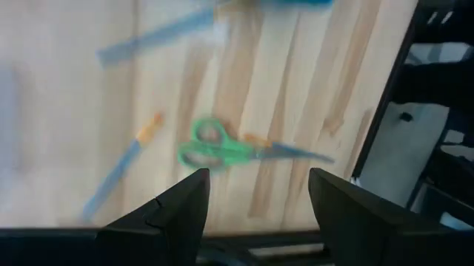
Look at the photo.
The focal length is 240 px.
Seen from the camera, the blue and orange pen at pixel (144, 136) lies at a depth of 296 millimetres.
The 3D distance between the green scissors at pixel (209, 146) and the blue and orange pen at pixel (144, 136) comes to 84 millimetres.
